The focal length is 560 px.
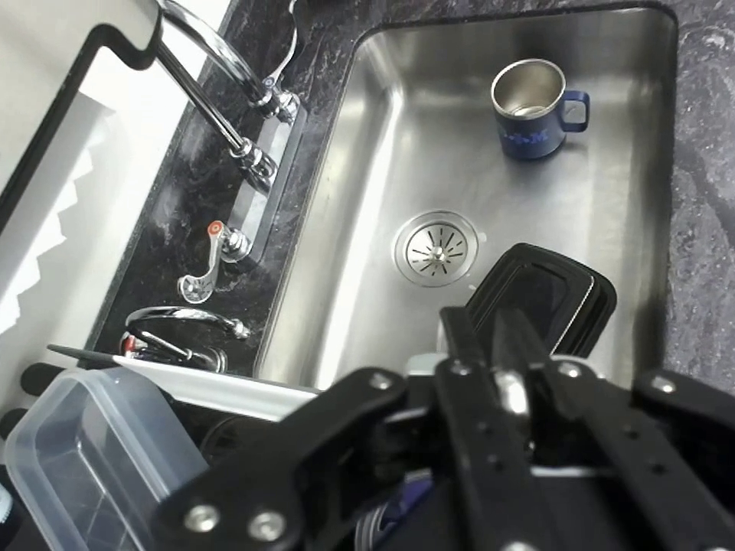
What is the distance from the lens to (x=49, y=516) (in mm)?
460

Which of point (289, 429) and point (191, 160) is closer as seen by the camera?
point (289, 429)

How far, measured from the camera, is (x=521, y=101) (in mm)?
794

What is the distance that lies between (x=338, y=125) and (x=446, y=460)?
69.4cm

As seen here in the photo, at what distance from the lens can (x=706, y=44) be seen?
0.604 m

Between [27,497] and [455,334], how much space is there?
0.453 m

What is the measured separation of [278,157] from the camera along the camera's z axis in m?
0.727

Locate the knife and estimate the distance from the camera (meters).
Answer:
[513,392], 0.128 meters

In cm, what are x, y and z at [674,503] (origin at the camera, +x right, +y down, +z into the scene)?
(4.2, 3.2, 7.6)

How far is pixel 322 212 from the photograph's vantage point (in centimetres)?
73.6

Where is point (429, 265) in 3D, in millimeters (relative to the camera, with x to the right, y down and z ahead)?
(87, -13, 781)

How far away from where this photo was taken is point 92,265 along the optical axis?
1.908 feet

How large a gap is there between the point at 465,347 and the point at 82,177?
1.089ft

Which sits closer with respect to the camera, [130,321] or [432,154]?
[130,321]

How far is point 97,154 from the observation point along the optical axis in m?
0.395

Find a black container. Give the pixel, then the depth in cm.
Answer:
[547,291], 66.8 cm

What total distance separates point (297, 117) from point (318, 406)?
69.5cm

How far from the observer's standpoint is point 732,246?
0.504 metres

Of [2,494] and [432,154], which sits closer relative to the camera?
[2,494]

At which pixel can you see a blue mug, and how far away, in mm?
(531,130), 727 mm
